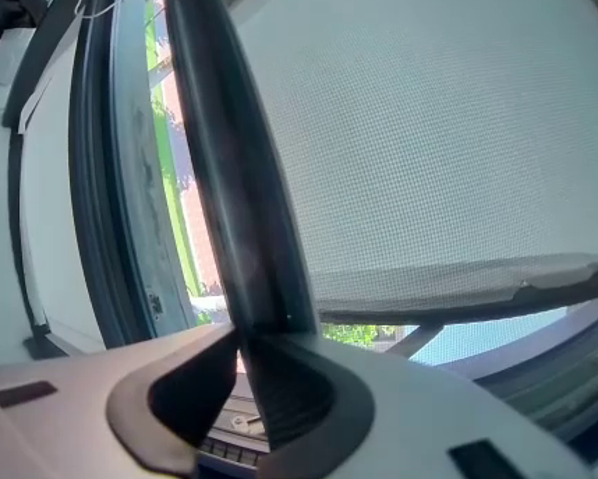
What's the distance from my viewpoint to pixel (416,77)?
=> Approximately 265 millimetres
What's the distance from my viewpoint to pixel (425,101)?
=> Approximately 270 millimetres
What's the distance from my viewpoint to pixel (308,194)?
=> Approximately 400 millimetres
What's the distance from my viewpoint to pixel (318,122)?
=> Approximately 358 millimetres
What's the distance from my viewpoint to pixel (375,158)?
=> Approximately 329 millimetres
What's the distance from my viewpoint to pixel (345,307)?
=> Approximately 378 millimetres
Now find how far pixel (318,122) is from pixel (425,101).
=> Approximately 181 millimetres
please estimate depth for pixel (297,178)
=> Approximately 404 millimetres
